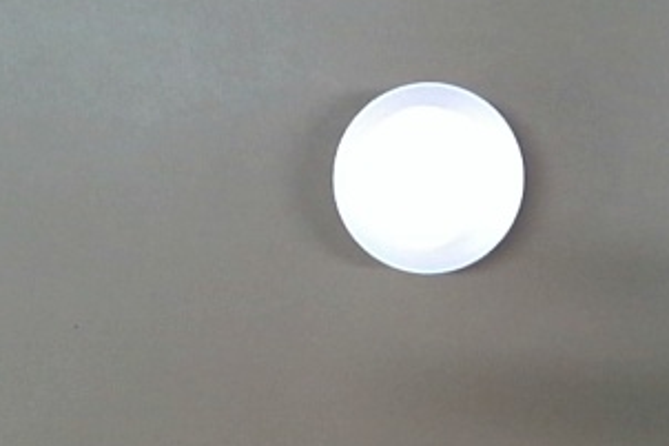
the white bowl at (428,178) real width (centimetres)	12.4
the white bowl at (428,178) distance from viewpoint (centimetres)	57.4
